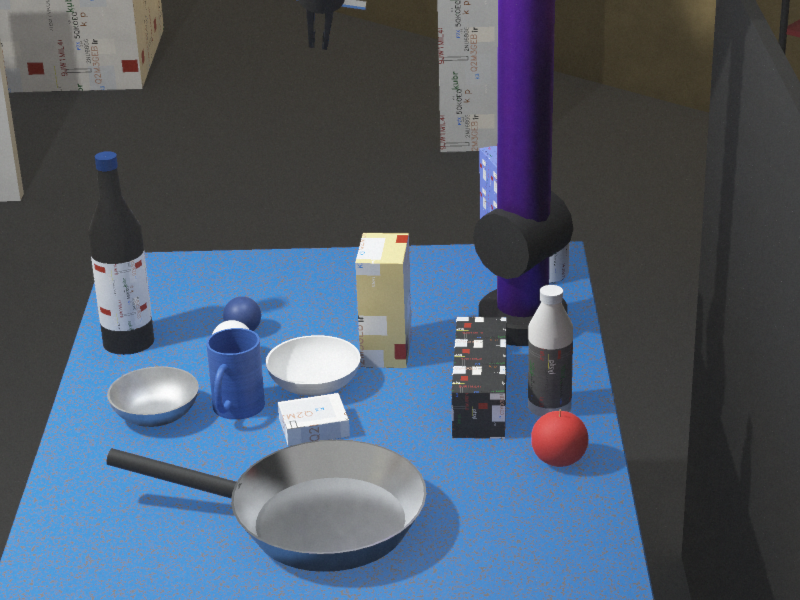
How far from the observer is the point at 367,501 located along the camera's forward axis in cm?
214.6

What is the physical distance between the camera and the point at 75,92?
5.149 meters

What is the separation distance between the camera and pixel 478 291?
262.6 centimetres

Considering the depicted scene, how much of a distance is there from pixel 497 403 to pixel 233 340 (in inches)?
15.04

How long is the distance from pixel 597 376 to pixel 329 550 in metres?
0.534

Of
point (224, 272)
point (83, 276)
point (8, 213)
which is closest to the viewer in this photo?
point (224, 272)

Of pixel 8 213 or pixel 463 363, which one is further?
pixel 8 213

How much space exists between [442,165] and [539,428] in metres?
2.479

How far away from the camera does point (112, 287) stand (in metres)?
2.436

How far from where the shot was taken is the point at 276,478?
2170mm

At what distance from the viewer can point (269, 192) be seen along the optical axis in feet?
14.727

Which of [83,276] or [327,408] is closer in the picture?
[327,408]

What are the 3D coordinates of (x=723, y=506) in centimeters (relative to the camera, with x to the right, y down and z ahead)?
(49.9, 31.8, 262.3)

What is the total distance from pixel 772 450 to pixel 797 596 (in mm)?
214

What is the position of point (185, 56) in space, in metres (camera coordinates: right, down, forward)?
(-0.679, -0.771, 5.388)

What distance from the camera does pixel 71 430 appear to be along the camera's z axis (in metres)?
2.317

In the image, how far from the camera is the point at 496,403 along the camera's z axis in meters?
2.241
